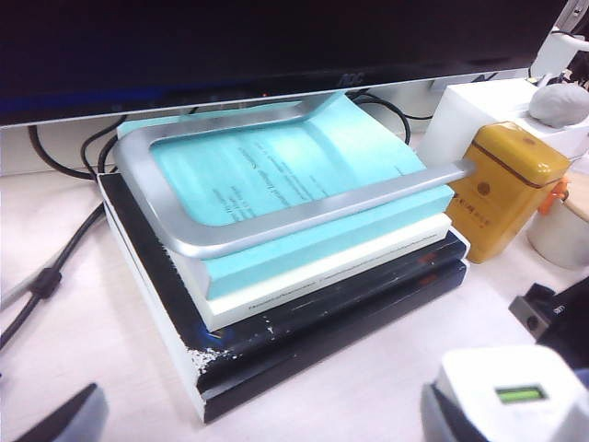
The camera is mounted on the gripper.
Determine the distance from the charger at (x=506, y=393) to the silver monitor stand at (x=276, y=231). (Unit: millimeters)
207 mm
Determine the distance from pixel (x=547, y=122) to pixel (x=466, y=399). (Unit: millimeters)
497 mm
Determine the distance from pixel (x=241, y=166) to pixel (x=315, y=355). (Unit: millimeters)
165 mm
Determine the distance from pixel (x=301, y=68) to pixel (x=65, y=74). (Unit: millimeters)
135 mm
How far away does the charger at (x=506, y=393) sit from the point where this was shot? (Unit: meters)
0.10 m
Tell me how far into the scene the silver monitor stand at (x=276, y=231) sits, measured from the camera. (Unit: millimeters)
293 mm
